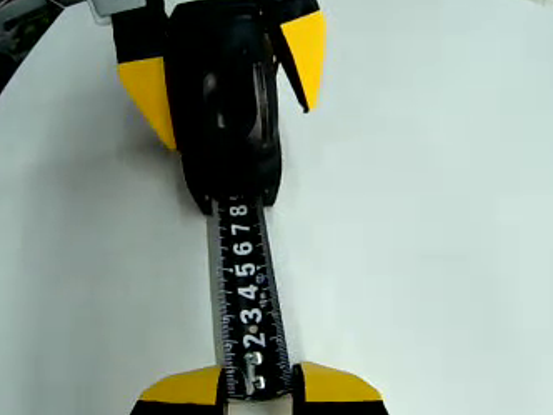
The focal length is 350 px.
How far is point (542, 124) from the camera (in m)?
0.208
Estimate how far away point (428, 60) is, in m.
0.254
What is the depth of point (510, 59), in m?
0.266
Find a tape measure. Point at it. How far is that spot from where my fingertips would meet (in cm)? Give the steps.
Where the fingertips would meet: at (271, 354), depth ≈ 12.5 cm
Tape measure: at (250, 317), depth ≈ 12.7 cm
Ahead = object depth − fingertip depth = 12.7 − 12.5 = 0.2 cm
Right of the fingertips ≈ -0.8 cm
Down from the fingertips ≈ -1.5 cm
Distance = √(ahead² + right² + down²) = √(0.2² + (-0.8)² + (-1.5)²) = 1.7 cm
